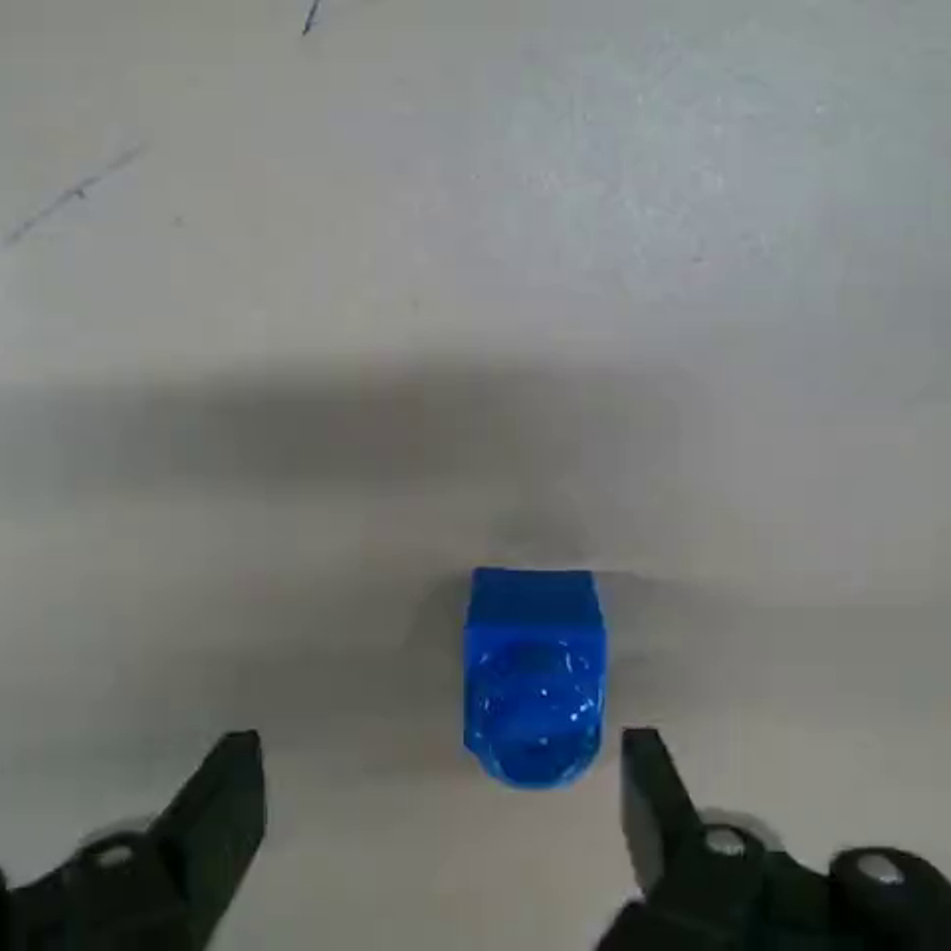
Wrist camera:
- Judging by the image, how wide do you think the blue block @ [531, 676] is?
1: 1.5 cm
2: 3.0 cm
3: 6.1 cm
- 2
